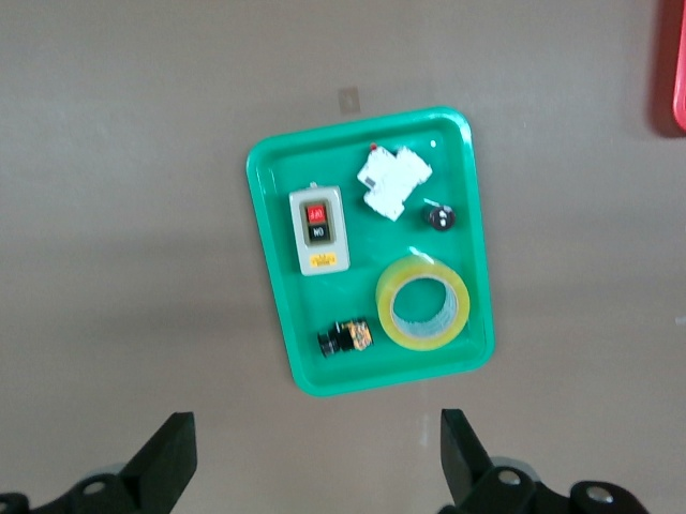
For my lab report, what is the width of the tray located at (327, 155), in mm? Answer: Around 262 mm across.
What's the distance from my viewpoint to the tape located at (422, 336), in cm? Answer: I'd estimate 51.2 cm.
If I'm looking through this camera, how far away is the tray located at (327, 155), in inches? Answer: 19.8 in.
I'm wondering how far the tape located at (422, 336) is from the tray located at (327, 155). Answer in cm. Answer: About 25.0 cm apart.
